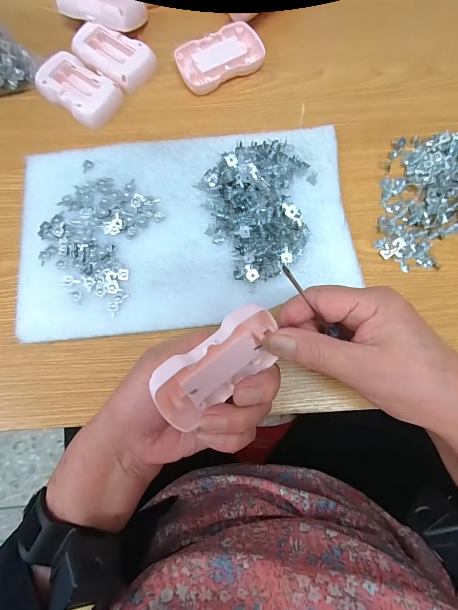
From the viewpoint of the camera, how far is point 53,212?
296mm

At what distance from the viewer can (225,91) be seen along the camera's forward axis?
13.11 inches

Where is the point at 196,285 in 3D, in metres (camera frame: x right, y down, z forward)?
(-0.029, -0.017, 0.279)

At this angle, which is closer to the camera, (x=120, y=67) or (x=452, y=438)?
(x=452, y=438)

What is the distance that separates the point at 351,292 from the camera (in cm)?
19.7

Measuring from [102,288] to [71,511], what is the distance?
0.171 metres

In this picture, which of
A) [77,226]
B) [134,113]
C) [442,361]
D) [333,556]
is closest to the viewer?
[442,361]

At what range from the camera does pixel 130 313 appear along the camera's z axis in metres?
0.276

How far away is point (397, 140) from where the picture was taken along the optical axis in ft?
1.029

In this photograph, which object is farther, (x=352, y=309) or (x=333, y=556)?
(x=333, y=556)

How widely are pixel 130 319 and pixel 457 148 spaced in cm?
35.6

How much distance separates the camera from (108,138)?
1.066ft

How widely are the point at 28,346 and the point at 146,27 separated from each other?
36.9 centimetres

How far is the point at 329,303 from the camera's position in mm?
199

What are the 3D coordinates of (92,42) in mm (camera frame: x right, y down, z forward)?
(-145, -281, 333)

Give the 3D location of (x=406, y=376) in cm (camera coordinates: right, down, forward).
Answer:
(9.9, 4.0, 17.4)

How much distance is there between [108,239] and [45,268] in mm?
62

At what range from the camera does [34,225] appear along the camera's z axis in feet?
0.958

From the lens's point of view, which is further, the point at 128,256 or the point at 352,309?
the point at 128,256

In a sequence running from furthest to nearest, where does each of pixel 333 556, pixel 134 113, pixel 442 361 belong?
pixel 134 113
pixel 333 556
pixel 442 361

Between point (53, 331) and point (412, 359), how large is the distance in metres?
0.278

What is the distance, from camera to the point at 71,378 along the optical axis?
0.898 ft

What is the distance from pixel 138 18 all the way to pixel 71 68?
0.309 ft
